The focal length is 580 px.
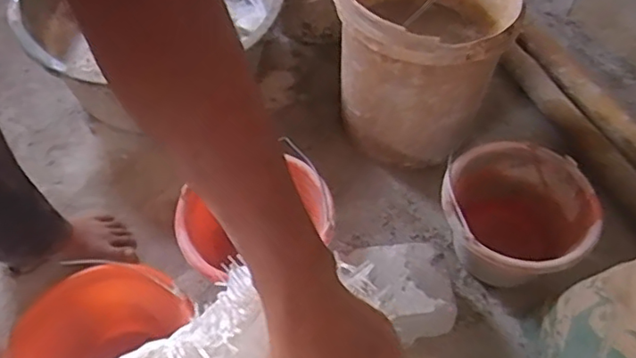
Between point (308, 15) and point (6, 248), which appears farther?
point (308, 15)

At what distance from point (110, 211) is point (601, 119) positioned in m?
0.902

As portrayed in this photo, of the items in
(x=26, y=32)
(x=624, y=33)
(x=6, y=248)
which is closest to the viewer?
(x=6, y=248)

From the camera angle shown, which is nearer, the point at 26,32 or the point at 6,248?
the point at 6,248

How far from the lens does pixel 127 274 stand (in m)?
0.828

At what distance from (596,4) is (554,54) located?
124 millimetres

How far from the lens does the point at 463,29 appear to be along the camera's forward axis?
3.333 feet

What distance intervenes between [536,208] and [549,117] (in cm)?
25.5

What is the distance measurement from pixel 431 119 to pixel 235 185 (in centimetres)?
67.6

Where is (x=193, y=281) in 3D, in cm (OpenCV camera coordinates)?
(-20.9, 17.2, 97.8)

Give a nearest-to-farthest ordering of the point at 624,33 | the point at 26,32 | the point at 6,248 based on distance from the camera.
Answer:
the point at 6,248
the point at 26,32
the point at 624,33

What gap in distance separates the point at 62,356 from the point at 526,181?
2.477 ft

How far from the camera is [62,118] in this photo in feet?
3.760

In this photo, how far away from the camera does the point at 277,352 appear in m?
0.360

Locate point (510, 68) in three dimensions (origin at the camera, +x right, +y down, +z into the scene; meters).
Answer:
(0.393, -0.227, 1.162)

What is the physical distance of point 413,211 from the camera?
3.425 feet

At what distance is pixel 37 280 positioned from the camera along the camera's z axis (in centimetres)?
97.3

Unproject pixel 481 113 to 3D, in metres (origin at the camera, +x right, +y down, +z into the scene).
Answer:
(0.312, -0.126, 1.094)

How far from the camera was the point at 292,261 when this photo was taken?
347 millimetres

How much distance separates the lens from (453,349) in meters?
0.901

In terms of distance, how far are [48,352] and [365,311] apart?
2.015ft

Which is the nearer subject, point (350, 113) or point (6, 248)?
point (6, 248)

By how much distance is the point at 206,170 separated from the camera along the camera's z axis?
344mm
